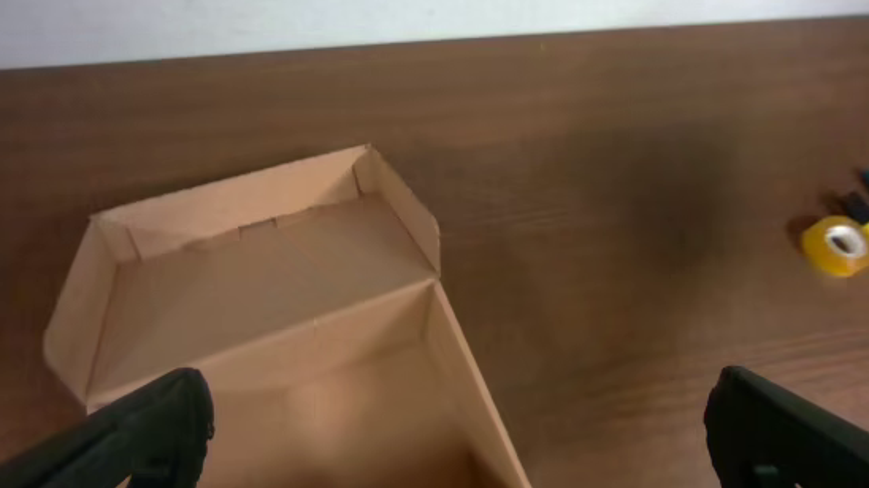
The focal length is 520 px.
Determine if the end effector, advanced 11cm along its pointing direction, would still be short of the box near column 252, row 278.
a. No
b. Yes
b
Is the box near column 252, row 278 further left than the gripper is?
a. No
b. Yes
b
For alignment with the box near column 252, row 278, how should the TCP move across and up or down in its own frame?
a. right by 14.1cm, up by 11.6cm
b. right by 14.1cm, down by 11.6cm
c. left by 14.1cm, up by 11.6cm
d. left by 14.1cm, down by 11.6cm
d
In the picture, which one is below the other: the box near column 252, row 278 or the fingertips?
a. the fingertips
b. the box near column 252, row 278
a
